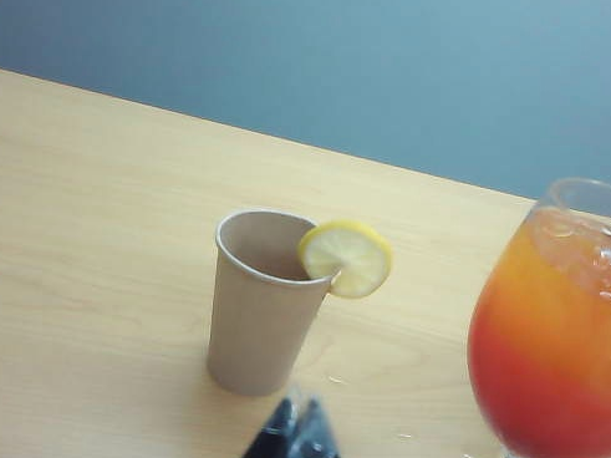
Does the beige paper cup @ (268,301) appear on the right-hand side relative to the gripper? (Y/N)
N

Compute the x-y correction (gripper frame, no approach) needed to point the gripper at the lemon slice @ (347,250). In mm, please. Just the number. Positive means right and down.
[5, 98]

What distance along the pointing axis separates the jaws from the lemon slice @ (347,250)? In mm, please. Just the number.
195

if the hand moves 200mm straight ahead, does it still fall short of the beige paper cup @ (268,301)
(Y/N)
N

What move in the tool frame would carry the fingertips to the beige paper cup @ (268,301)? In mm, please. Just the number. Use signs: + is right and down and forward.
[-37, 114, 169]

